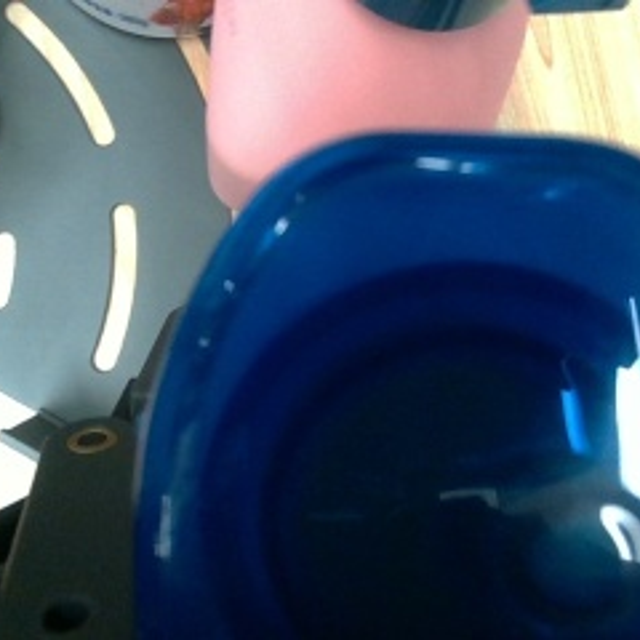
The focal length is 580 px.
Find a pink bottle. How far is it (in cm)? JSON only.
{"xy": [326, 73], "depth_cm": 10.2}
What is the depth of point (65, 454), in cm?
7.7
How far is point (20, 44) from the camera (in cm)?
19.1
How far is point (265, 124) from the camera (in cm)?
10.1
